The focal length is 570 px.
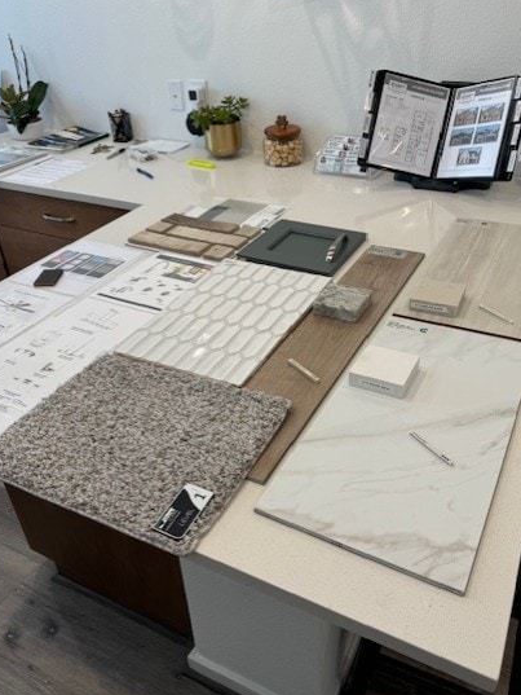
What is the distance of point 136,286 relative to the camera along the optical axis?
3.98 ft

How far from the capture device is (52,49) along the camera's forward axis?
2.29 metres

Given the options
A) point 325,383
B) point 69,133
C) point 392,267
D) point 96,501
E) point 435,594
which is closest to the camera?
point 435,594

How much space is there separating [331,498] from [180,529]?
19cm

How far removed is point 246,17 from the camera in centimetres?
184

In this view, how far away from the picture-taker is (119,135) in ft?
7.40

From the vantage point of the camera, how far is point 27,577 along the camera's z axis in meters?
1.57

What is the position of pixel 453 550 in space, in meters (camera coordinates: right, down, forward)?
(0.22, 0.23, 0.64)

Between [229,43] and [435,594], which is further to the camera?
[229,43]

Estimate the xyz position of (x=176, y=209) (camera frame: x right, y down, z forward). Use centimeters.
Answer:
(-23, -39, 160)

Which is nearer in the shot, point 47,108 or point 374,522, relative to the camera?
point 374,522

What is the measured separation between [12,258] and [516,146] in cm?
175

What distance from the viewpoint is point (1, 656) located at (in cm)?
140

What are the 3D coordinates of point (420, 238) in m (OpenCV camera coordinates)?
(0.39, -0.26, 1.37)

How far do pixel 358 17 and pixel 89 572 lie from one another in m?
1.72

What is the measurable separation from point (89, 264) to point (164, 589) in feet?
2.47

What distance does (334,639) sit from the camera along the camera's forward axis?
3.54 ft

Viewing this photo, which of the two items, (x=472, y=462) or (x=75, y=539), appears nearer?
(x=472, y=462)

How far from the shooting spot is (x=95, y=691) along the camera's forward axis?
1318mm

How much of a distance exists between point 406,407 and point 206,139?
1510 mm

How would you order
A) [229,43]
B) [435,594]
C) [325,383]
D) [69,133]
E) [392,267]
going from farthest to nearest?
[69,133]
[229,43]
[392,267]
[325,383]
[435,594]

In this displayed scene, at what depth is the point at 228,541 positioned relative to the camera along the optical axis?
2.22ft

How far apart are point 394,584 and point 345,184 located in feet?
4.41
